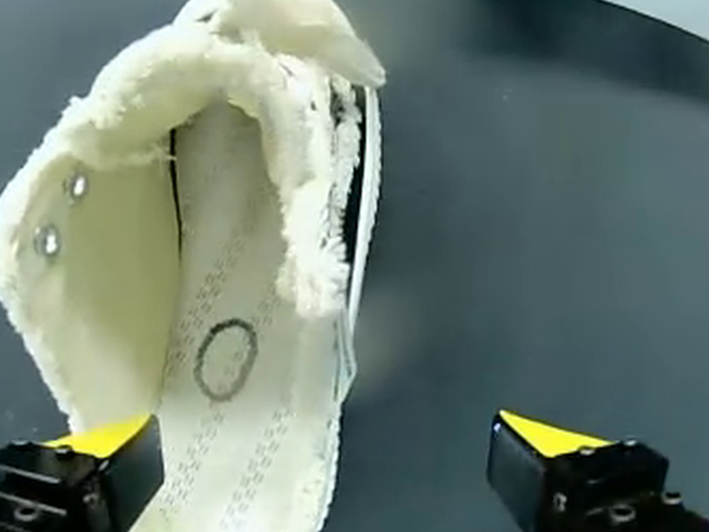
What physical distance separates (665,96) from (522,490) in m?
0.293

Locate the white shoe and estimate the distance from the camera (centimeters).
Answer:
[213, 377], 16.4 centimeters

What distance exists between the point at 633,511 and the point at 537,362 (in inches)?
5.39

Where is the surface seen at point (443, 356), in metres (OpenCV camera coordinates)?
(0.039, 0.039, 0.188)

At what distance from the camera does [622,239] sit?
0.212 m

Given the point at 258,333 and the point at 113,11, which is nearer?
the point at 258,333

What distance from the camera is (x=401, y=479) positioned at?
175 mm

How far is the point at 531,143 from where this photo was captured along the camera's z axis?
21.7 cm

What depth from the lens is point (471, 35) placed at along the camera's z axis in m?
0.228

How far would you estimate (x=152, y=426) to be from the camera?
0.342ft

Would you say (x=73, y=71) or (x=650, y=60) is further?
(x=650, y=60)

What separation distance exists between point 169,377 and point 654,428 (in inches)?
9.60

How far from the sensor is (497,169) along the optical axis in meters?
0.211

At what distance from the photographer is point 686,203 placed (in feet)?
0.739

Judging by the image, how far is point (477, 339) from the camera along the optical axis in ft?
0.629

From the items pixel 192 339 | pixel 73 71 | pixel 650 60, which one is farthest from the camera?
pixel 650 60

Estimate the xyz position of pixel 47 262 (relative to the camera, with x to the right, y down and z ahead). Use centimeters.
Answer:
(-7.7, -0.1, 9.4)

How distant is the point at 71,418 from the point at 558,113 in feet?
0.865
